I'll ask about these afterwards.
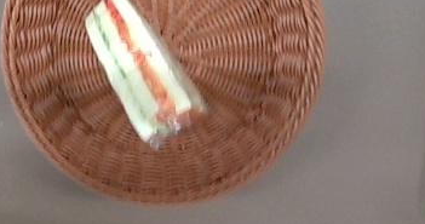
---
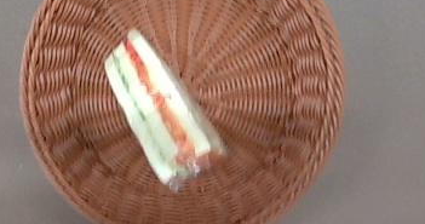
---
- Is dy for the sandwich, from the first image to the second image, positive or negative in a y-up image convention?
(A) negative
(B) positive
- (A)
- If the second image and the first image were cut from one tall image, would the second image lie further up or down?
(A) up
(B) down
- (A)
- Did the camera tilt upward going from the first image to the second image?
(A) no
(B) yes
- (B)
